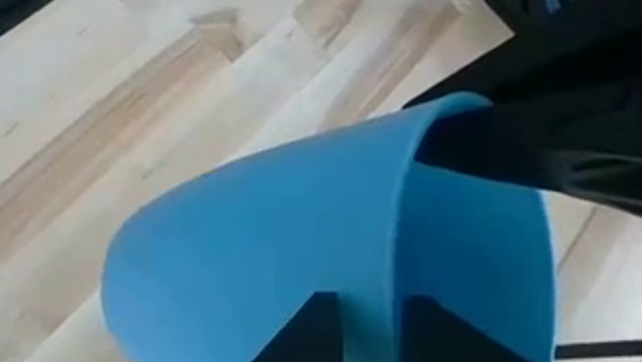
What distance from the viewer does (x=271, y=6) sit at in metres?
0.452

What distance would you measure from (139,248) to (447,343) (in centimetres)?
9.5

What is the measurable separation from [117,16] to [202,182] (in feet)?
0.930

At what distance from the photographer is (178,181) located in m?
0.389

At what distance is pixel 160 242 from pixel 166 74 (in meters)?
0.273

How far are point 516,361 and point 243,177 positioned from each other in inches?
3.11

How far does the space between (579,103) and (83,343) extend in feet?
0.974

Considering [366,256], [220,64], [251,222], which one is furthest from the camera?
[220,64]

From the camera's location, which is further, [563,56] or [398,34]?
[398,34]

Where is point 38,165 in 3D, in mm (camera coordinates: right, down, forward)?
(-157, -8, 359)

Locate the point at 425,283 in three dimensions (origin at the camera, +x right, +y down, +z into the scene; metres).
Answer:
(0.027, 0.027, 0.167)

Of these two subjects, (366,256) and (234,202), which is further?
(234,202)

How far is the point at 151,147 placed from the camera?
15.27 inches

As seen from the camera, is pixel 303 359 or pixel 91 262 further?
pixel 91 262

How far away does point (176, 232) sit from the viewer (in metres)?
0.148

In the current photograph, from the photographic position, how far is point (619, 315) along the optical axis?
1.631ft

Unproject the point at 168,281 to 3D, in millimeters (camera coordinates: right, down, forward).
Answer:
(-34, 23, 145)

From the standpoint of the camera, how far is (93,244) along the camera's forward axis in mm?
358

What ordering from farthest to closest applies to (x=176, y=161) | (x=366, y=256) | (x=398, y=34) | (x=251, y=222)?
(x=398, y=34) → (x=176, y=161) → (x=251, y=222) → (x=366, y=256)

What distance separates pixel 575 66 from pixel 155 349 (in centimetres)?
11.3

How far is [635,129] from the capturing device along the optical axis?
0.117 m

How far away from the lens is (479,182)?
0.166 metres

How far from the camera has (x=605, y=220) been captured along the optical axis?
20.49 inches
